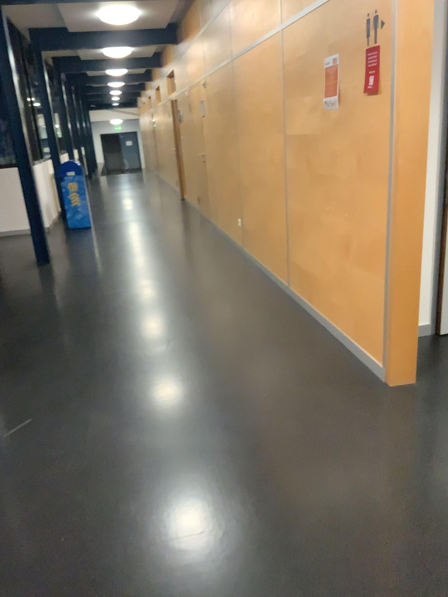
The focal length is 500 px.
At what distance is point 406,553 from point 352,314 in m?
1.57

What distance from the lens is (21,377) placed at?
10.4 ft

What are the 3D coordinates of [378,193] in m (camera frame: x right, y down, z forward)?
(0.79, -0.50, 2.54)

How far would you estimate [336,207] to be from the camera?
308 centimetres

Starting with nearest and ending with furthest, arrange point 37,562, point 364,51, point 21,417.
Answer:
point 37,562
point 364,51
point 21,417

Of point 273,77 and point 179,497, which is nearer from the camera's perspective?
point 179,497

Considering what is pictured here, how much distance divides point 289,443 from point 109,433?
0.89 m

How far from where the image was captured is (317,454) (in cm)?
221

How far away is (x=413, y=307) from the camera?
8.47ft

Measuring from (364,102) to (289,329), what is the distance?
1.66m

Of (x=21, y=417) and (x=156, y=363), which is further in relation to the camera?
(x=156, y=363)

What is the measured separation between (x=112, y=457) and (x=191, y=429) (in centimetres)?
41

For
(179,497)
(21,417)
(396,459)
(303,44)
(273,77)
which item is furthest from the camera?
(273,77)

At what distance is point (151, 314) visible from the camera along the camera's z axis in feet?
13.5

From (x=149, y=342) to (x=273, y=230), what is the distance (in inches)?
61.7

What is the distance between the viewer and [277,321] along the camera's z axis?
3777 millimetres

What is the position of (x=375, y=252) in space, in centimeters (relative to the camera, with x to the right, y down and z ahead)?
(81, -21, 264)

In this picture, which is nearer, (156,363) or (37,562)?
(37,562)

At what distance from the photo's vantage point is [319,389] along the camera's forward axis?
2.76 meters

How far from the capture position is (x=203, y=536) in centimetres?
182

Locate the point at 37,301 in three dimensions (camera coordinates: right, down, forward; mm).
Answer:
(-1740, 83, 4676)

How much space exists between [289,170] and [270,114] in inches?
23.6

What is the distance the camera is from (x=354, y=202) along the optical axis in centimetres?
282
